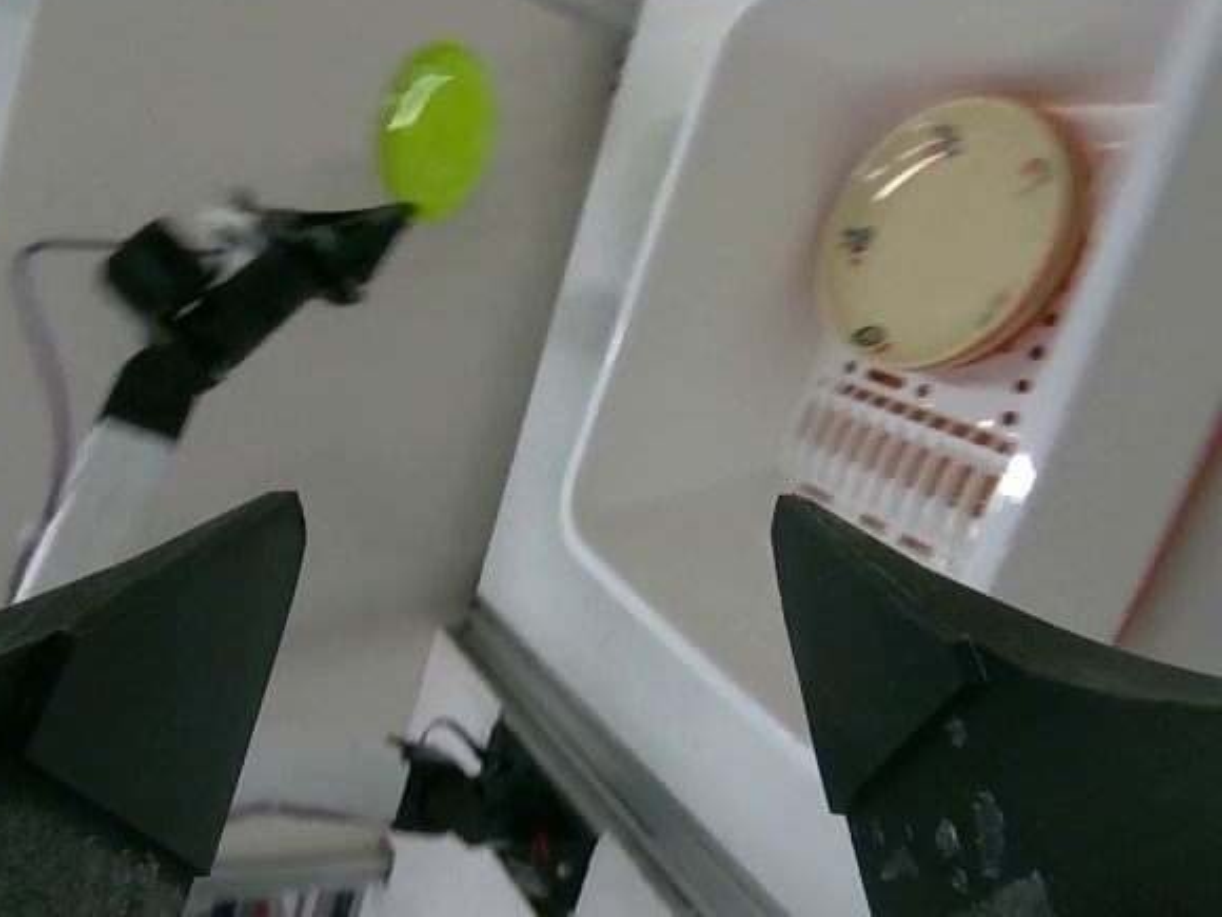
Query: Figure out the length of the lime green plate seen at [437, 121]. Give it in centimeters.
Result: About 14.4 cm
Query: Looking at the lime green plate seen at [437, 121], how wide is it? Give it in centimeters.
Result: About 9.4 cm
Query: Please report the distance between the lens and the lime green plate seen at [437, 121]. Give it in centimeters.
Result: About 69.0 cm
